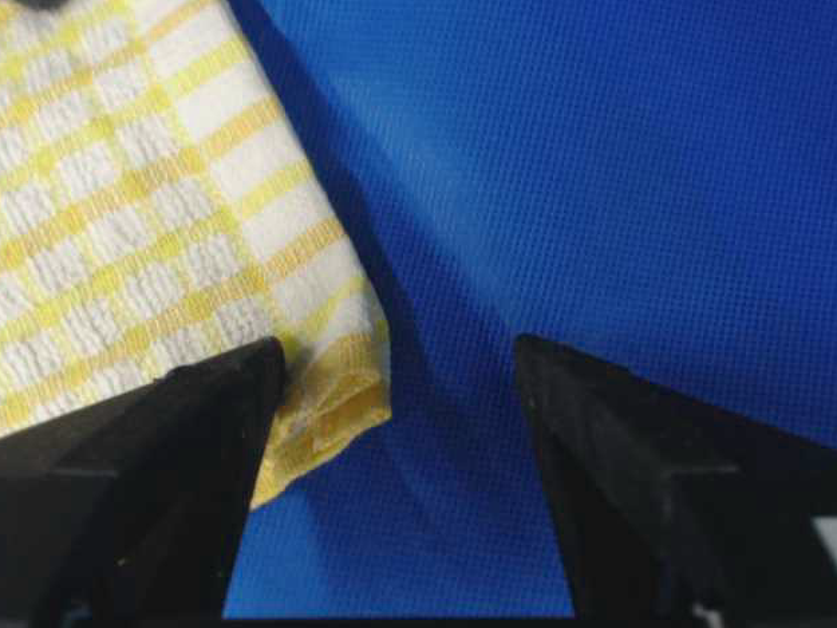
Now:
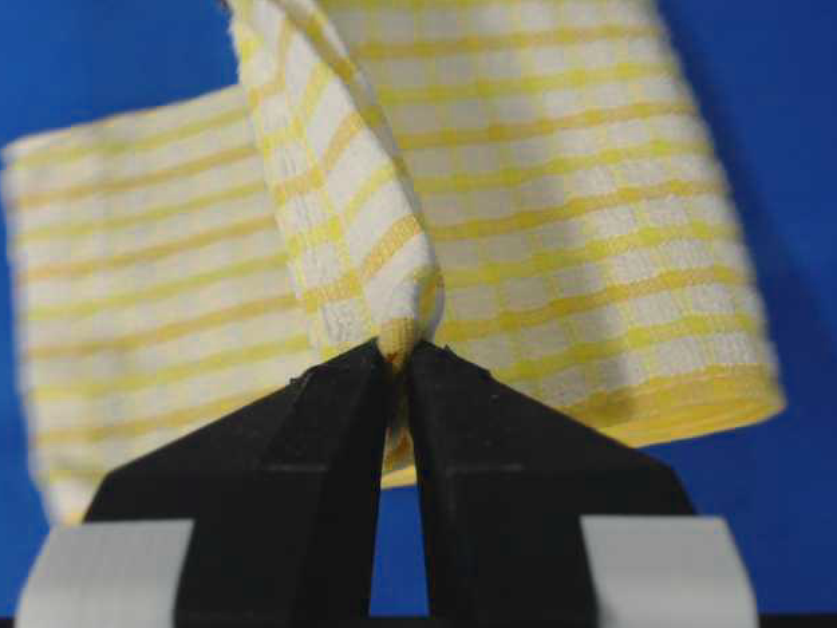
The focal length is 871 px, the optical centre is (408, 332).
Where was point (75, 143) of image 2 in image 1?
out of view
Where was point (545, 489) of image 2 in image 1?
on the gripper
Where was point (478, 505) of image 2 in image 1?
on the gripper
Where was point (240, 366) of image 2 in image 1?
out of view
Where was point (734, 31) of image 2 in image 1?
out of view
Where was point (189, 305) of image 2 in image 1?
out of view
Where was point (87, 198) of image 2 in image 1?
out of view
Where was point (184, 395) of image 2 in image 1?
out of view
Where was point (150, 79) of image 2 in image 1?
out of view
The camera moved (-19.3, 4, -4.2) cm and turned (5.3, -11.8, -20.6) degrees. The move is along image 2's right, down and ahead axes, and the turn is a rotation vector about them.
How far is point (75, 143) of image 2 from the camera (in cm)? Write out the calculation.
In image 1: out of view, so can't triangulate
Depth ≈ 29.4 cm
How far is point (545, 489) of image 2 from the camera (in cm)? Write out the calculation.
In image 1: it moves with the camera, so can't triangulate
Depth ≈ 8.1 cm
